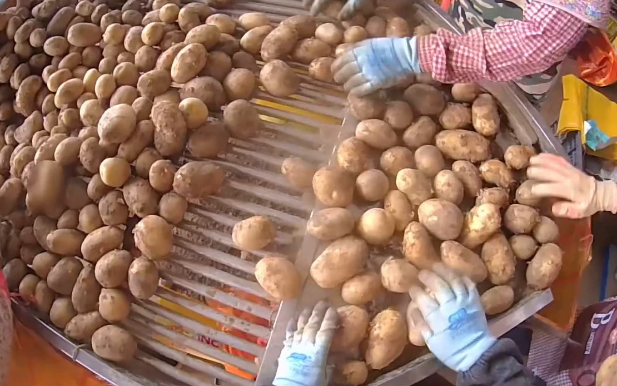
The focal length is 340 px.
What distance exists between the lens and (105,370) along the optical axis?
0.426 meters

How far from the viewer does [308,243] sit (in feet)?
1.769

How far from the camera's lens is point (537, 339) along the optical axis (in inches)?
29.45

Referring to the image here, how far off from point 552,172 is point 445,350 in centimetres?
36.1

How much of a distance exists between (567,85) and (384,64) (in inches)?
48.39

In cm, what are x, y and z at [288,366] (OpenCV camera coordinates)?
(-2.9, 23.7, 42.5)

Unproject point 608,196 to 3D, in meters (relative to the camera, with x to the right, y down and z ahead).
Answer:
(0.522, -0.014, 0.424)

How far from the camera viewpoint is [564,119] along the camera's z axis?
3.729 ft

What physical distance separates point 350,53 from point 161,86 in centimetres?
35.2

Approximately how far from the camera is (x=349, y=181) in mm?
528

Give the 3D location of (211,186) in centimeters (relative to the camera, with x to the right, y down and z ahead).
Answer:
(-15.7, -1.3, 54.0)

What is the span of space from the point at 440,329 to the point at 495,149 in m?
0.396

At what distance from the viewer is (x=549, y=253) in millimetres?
466

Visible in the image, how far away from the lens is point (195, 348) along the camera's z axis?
1.618 ft

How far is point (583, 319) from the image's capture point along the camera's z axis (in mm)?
570

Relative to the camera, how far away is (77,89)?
1.931 feet

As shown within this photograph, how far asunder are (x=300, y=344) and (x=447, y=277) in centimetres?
22.4
